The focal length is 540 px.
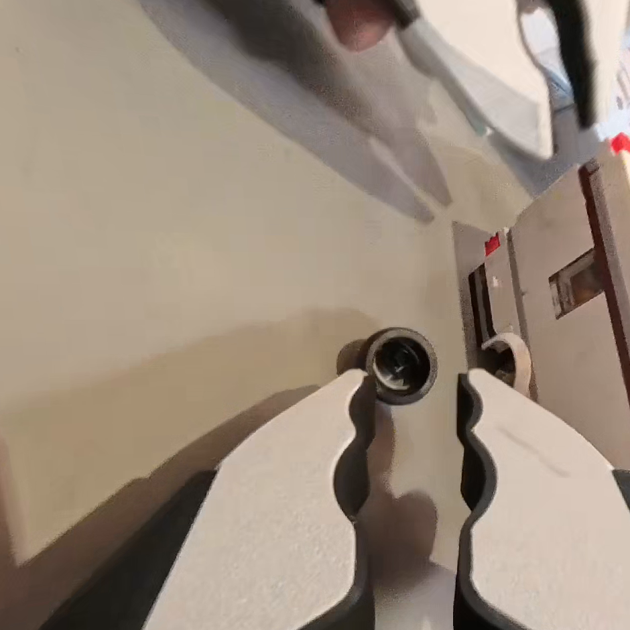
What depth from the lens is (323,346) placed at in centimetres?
17.3

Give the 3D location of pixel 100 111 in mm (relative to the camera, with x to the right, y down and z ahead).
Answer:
(-56, -53, 181)

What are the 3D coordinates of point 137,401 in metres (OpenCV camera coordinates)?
(-0.042, 0.024, 0.144)

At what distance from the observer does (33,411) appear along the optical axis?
0.440 ft

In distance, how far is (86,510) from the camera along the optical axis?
127mm

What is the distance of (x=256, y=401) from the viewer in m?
0.16

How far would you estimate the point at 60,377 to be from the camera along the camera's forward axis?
0.14 metres

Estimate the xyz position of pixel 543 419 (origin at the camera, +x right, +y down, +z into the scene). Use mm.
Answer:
(46, 21, 98)

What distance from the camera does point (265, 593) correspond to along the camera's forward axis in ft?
0.23

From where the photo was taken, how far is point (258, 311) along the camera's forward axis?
17.0cm

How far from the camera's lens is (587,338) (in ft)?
0.50

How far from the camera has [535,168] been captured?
274 mm
